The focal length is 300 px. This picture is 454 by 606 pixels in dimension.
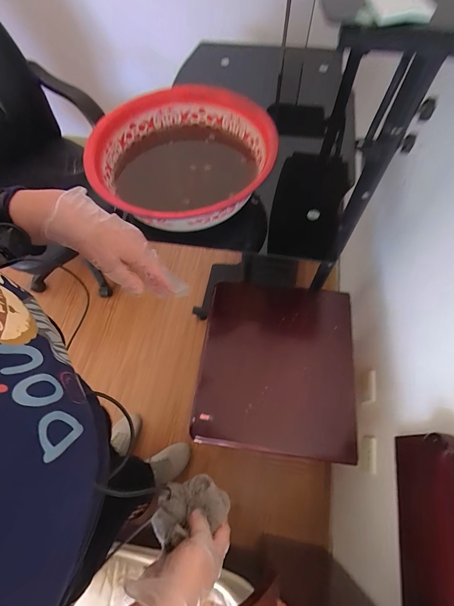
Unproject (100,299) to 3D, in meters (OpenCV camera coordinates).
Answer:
(-0.596, -0.014, 1.429)

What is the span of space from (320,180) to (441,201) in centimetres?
63.3

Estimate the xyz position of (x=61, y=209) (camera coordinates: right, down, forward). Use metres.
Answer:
(-0.195, -0.110, 0.358)

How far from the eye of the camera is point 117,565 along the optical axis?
65.6 cm

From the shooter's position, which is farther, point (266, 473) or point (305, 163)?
point (305, 163)

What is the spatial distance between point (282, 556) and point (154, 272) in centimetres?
107.7

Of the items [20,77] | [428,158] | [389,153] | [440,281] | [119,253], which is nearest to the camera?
[119,253]

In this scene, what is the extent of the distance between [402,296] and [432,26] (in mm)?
803

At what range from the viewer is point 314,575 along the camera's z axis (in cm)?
92.9

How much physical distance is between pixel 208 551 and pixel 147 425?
0.95m

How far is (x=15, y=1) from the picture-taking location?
1.26 metres

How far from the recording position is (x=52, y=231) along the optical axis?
0.36 metres

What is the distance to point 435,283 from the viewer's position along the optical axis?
3.039 ft

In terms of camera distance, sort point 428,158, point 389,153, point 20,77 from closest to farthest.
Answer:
point 389,153 → point 428,158 → point 20,77

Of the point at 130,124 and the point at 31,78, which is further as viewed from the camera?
the point at 31,78

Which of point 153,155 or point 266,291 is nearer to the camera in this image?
point 153,155

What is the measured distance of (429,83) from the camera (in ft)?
1.36

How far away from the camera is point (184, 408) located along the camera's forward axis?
126.0 cm

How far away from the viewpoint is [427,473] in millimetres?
569

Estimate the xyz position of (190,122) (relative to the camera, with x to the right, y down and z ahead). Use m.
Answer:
(-0.091, -0.449, 0.757)

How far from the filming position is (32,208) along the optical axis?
35.7 cm

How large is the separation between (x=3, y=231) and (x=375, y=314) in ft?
3.65

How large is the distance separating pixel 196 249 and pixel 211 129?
818mm
